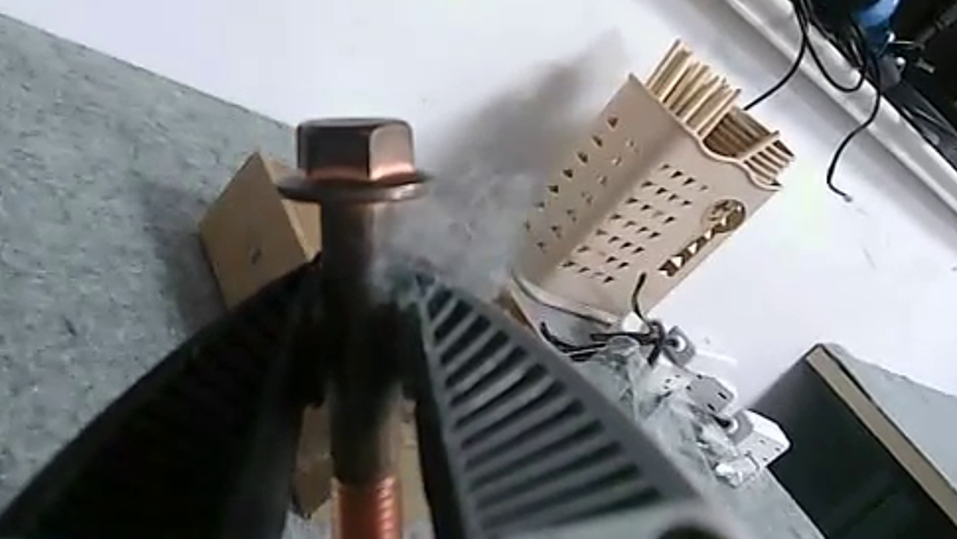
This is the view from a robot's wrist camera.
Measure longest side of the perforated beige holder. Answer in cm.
roughly 18.4 cm
